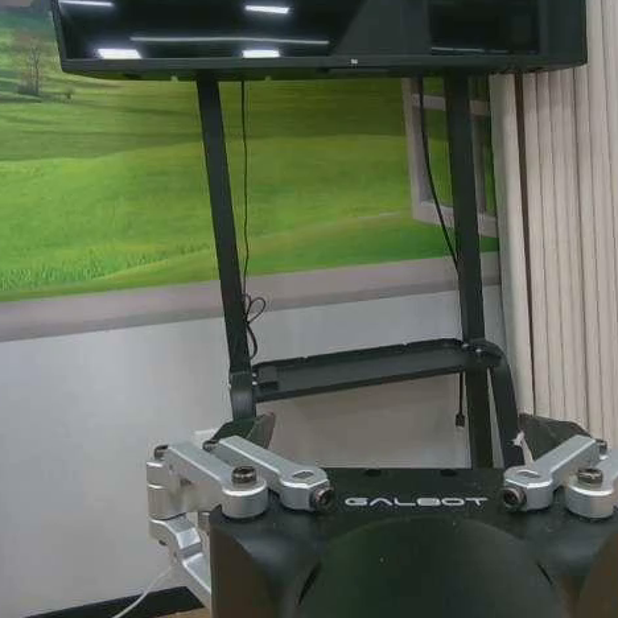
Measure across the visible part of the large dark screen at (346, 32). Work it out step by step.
True span ~ 96.2 cm
Edges: (56, 32), (585, 32)
Span in pixels = 585 - 56 = 529 px
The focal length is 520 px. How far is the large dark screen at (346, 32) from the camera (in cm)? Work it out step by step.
Distance = focal length * true span / span in pixels = 520 * 96.2 / 529 = 94.6 cm
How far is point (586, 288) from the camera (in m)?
1.193
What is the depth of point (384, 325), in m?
1.261
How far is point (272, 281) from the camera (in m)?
1.198
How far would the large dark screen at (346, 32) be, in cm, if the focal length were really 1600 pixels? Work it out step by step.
Distance = focal length * true span / span in pixels = 1600 * 96.2 / 529 = 291.0 cm
